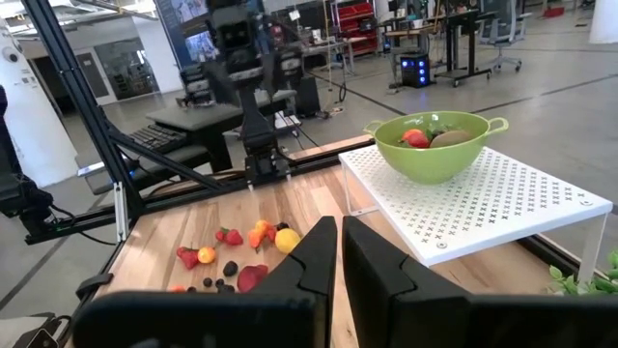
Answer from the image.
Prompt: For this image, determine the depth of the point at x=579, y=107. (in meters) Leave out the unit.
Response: 2.86

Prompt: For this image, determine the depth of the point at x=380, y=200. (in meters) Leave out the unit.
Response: 0.43

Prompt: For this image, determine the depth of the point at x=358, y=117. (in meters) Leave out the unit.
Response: 3.79

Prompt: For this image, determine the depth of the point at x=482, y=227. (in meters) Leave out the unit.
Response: 0.34

